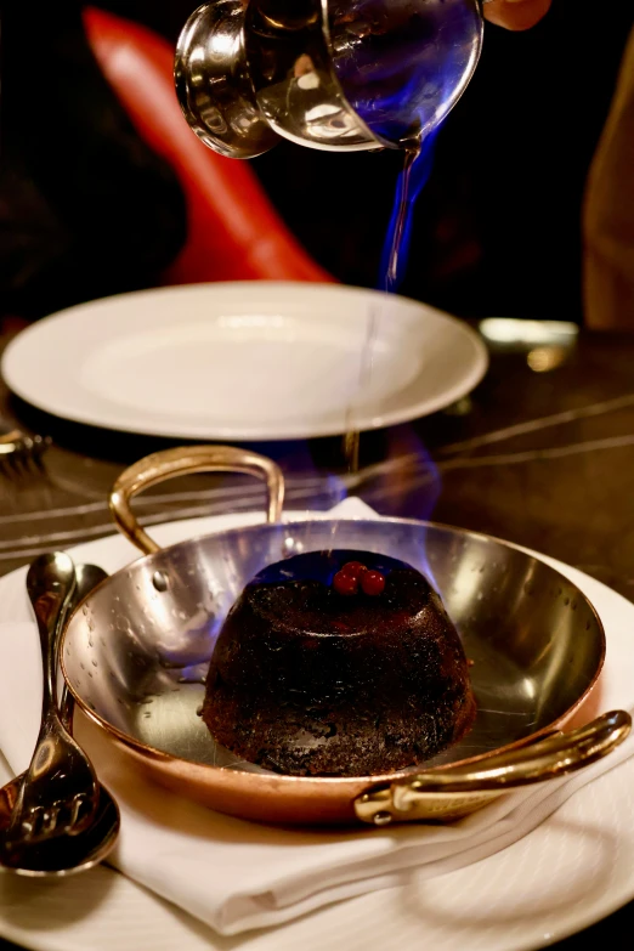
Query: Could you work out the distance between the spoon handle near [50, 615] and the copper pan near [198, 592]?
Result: 55 mm.
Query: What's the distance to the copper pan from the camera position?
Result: 503 mm.
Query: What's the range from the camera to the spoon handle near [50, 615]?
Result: 474 mm.
